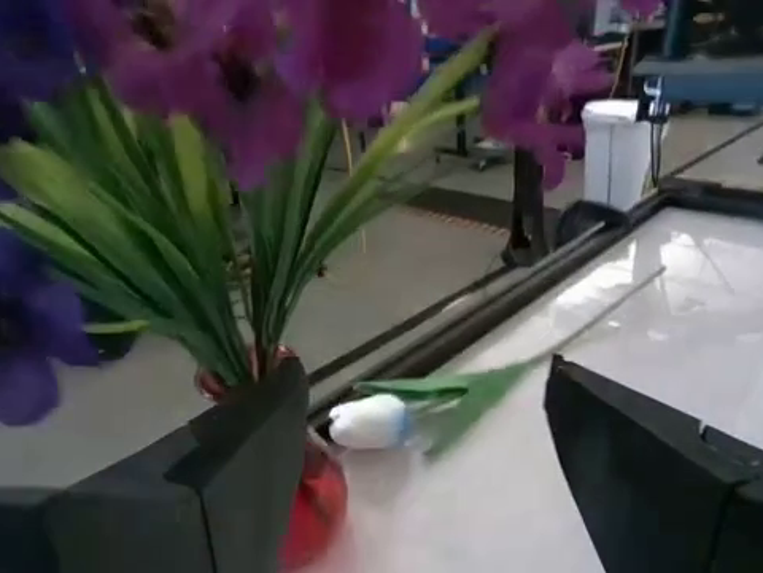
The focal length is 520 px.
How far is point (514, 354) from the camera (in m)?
0.400
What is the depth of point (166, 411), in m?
1.771
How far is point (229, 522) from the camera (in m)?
0.065
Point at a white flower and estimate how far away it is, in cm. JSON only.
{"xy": [371, 422], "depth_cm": 29.9}
